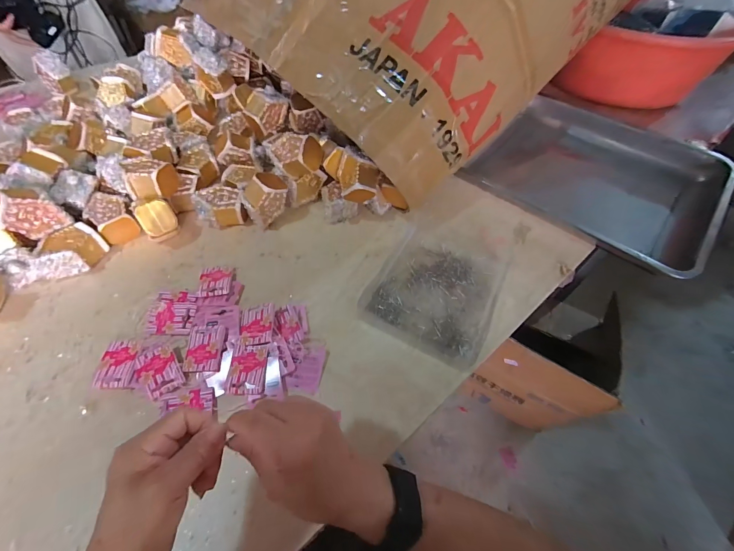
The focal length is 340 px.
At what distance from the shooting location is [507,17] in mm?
486

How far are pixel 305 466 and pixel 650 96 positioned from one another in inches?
48.04

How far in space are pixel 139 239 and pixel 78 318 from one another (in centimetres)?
15.7

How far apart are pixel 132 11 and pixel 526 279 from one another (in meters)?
2.68

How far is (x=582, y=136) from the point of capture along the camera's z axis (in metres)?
0.82

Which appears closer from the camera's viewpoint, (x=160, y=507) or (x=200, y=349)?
(x=160, y=507)

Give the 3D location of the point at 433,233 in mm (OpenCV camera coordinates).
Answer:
(121, -76, 612)

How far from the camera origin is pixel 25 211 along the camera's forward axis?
1.576 ft

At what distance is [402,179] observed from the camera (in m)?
0.51

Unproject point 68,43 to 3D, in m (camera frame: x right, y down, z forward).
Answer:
(-1.001, -0.776, 1.123)

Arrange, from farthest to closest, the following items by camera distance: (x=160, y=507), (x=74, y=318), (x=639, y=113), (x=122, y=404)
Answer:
(x=639, y=113) > (x=74, y=318) > (x=122, y=404) > (x=160, y=507)

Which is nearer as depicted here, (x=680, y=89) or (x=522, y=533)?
(x=522, y=533)

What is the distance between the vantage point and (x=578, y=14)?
59.2cm

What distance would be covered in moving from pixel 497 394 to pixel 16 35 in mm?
1916

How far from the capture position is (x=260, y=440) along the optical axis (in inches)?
9.61

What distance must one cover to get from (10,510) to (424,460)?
1.08 meters

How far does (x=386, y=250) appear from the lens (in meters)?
0.58

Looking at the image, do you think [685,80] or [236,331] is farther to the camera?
[685,80]

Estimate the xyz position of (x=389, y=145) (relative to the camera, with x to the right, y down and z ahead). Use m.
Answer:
(0.031, -0.186, 0.479)

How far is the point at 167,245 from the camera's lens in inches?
22.53

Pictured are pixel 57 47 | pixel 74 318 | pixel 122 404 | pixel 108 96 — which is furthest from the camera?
pixel 57 47

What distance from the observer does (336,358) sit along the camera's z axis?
0.47 m

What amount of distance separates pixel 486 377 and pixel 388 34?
1026mm
